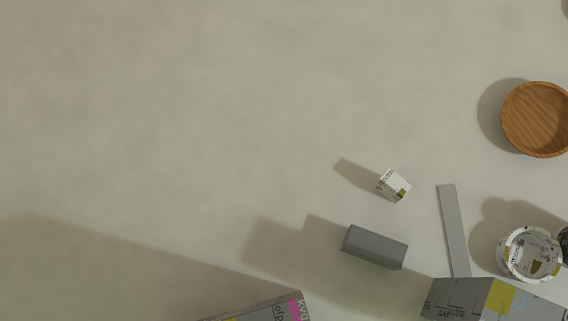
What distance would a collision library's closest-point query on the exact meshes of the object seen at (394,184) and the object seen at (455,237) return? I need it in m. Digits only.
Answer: 0.041
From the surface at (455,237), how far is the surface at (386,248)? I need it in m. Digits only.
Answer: 0.100
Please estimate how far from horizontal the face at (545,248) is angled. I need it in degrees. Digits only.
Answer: 84
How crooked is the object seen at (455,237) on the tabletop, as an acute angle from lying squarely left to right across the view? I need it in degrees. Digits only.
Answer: 83
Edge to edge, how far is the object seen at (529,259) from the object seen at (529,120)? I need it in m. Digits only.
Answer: 0.082
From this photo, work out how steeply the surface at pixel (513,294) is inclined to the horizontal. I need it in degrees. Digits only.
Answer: 0
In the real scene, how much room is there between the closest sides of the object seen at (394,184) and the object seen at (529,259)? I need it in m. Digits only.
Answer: 0.120
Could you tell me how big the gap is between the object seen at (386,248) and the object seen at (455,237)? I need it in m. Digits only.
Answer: 0.055
